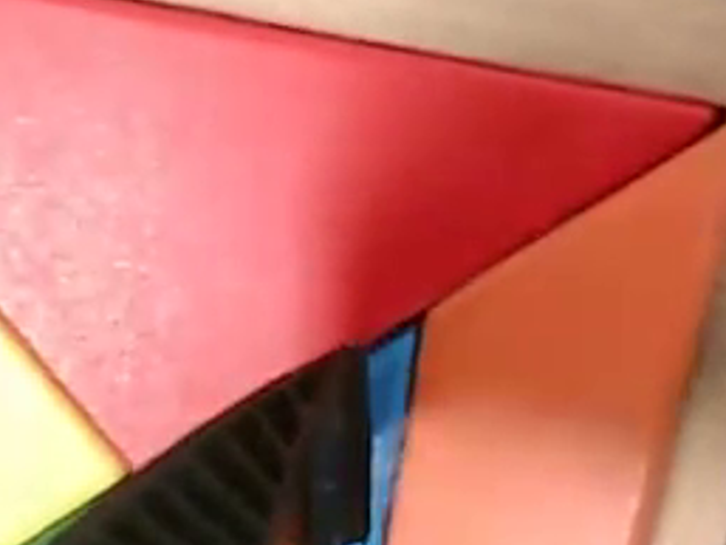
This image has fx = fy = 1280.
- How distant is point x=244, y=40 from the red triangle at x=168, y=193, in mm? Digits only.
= 17
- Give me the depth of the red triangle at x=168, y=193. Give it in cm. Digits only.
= 12.5
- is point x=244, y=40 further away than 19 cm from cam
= No.
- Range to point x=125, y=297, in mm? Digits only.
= 130
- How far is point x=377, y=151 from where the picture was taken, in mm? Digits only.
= 120
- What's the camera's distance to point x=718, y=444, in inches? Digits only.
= 5.0
